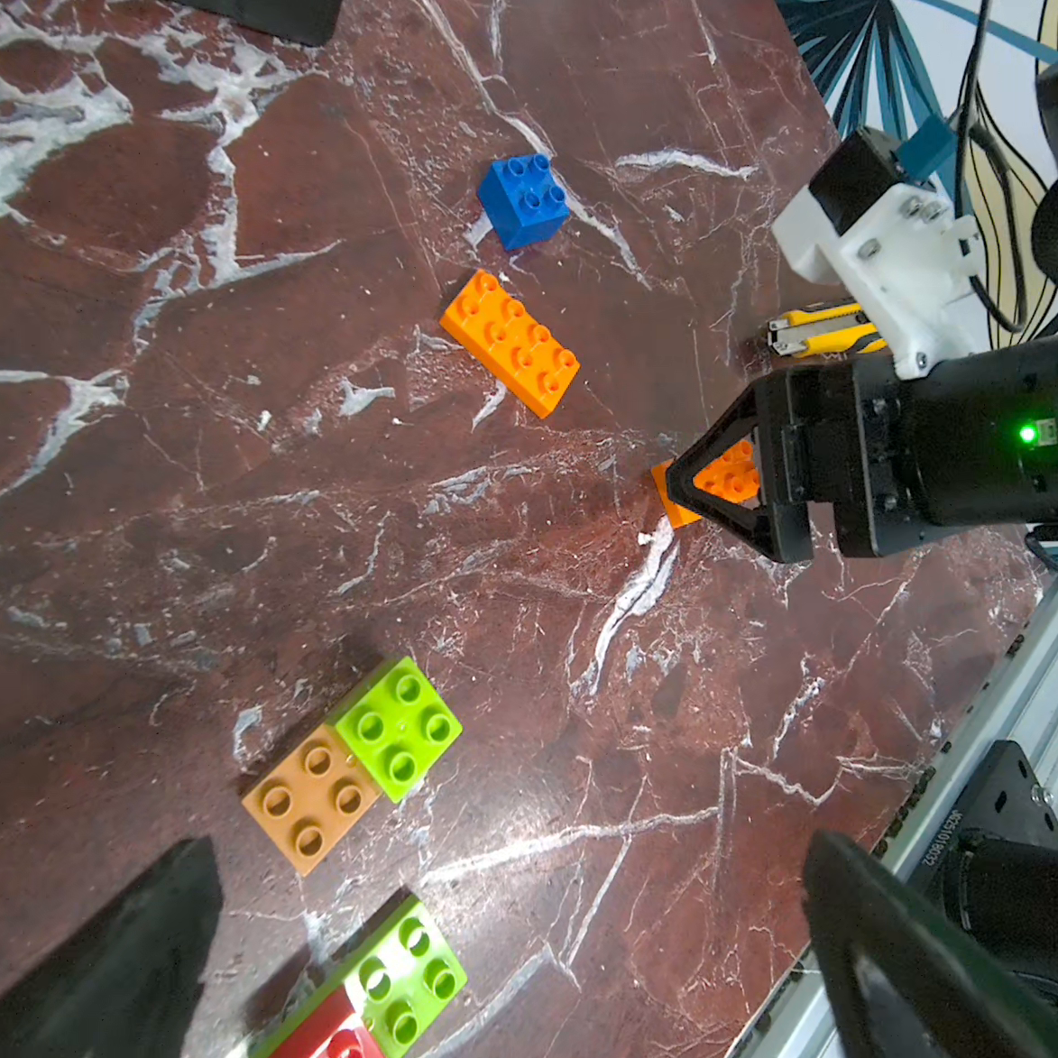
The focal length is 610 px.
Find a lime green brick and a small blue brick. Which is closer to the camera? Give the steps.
Lime green brick: at (394, 720), depth ≈ 20.0 cm
Small blue brick: at (526, 206), depth ≈ 28.4 cm
Compare the depths: 20.0 < 28.4
Closer to the camera: lime green brick
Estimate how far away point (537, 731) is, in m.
0.254
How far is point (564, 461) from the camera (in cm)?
29.0
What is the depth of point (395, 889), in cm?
21.7
